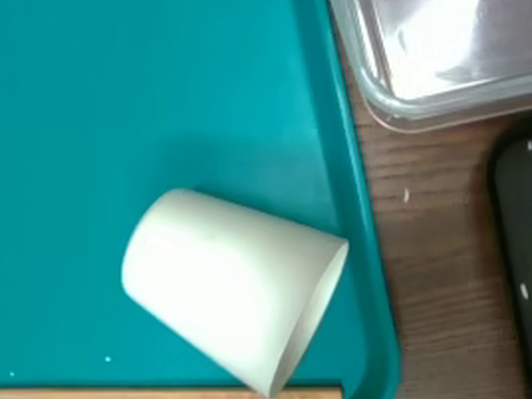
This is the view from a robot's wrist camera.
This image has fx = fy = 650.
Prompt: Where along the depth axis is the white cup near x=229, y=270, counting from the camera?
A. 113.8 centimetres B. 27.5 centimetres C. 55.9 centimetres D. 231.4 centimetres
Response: B

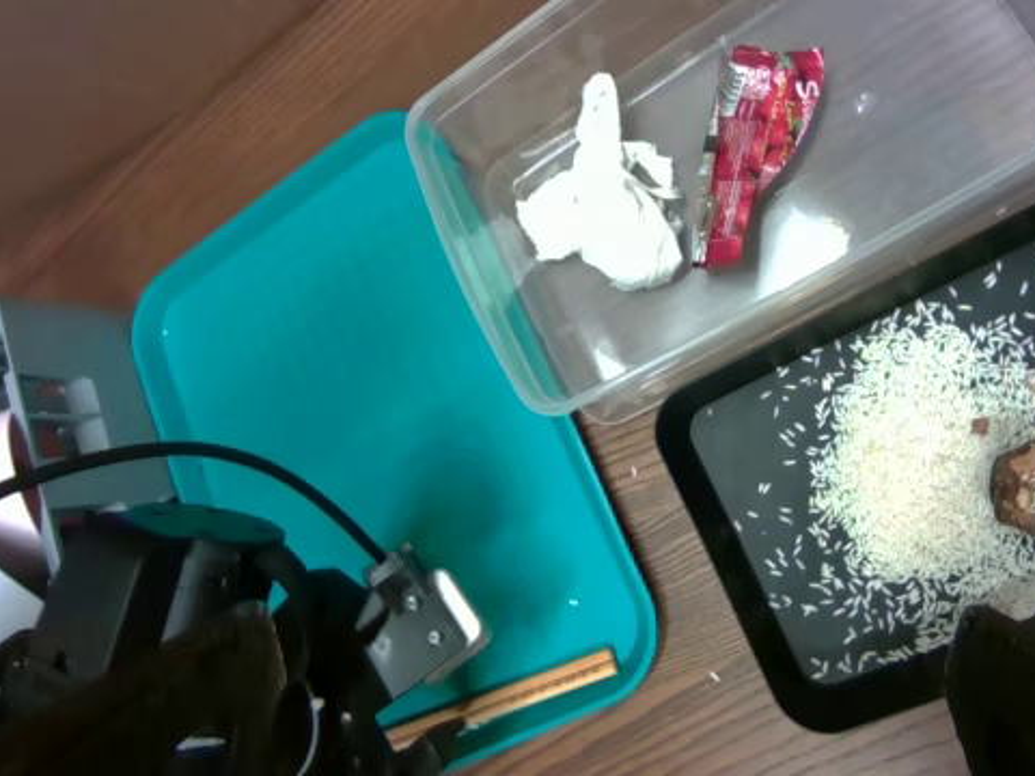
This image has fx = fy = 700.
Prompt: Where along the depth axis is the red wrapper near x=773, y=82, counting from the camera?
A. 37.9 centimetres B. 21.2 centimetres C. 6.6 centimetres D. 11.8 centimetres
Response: A

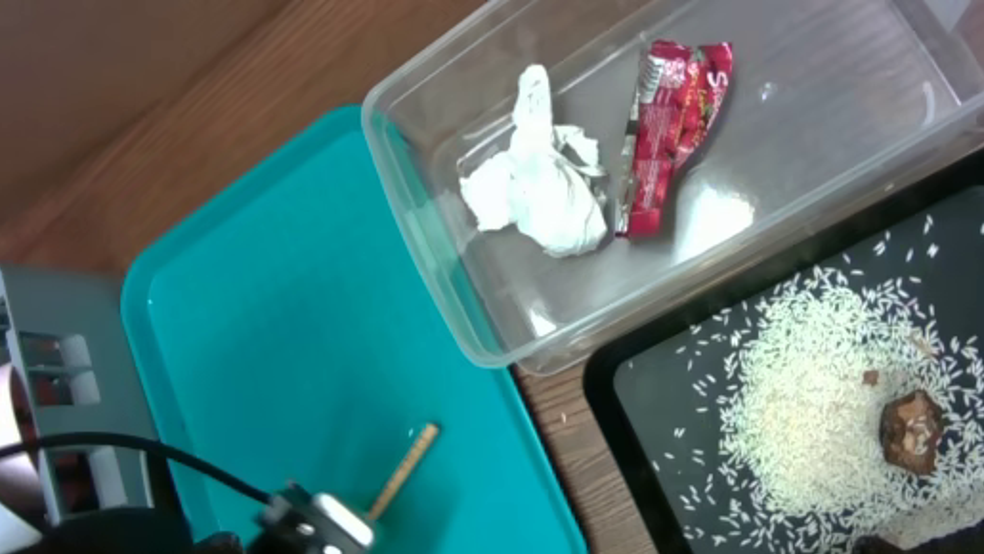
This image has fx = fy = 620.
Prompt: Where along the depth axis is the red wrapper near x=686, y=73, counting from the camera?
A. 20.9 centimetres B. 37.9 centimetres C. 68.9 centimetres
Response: B

